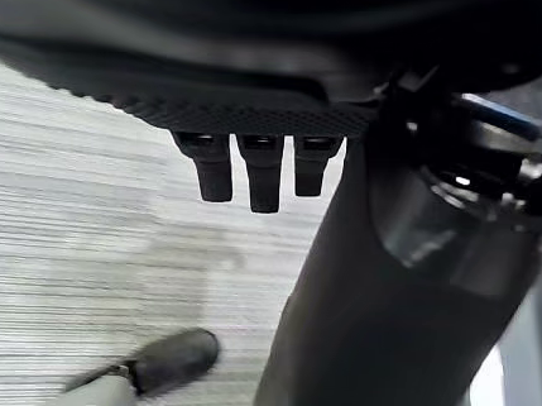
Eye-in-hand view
Prompt: I need to know: is the spot at pixel (241, 306) over 1.3 m from the camera?
Response: No.

Prompt: The spot at pixel (364, 238) vs the spot at pixel (24, 232): is the first one farther from the camera?
Response: No.

Prompt: Estimate the camera's range to the spot at pixel (159, 300).
Response: About 0.558 m.

